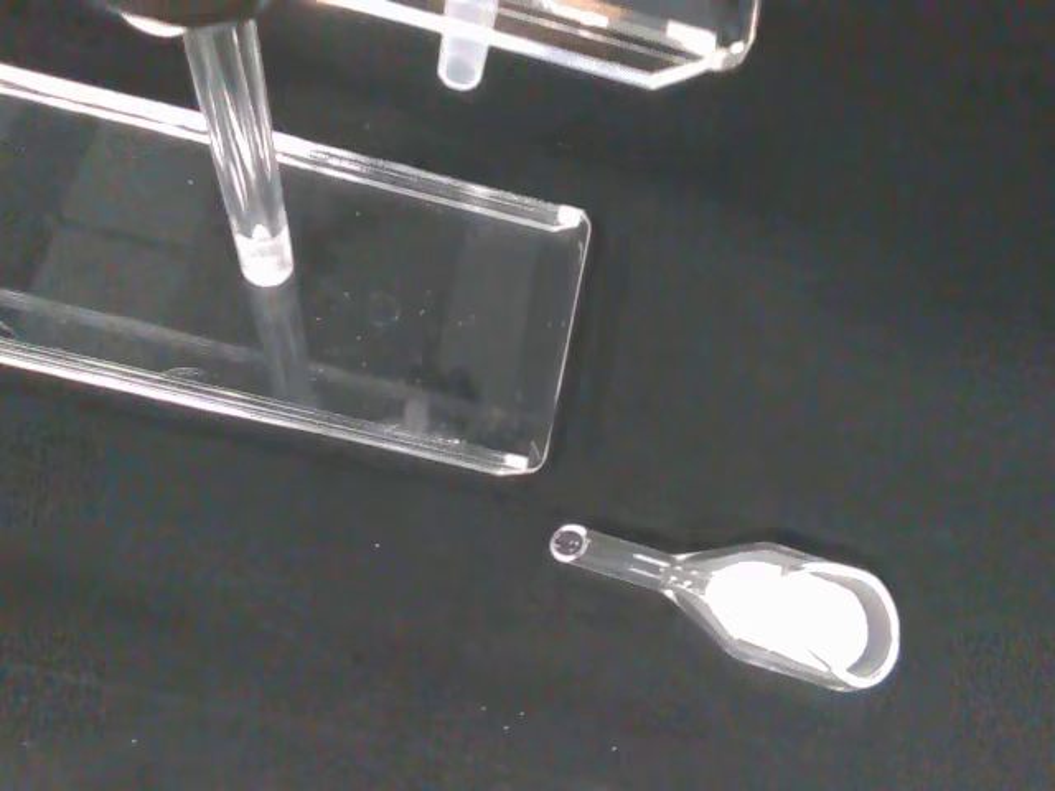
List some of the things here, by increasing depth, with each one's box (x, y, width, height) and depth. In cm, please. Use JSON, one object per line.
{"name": "translucent plastic tube", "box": [551, 526, 349, 164], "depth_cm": 30.9}
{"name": "clear plastic tray", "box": [0, 64, 590, 411], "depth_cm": 32.8}

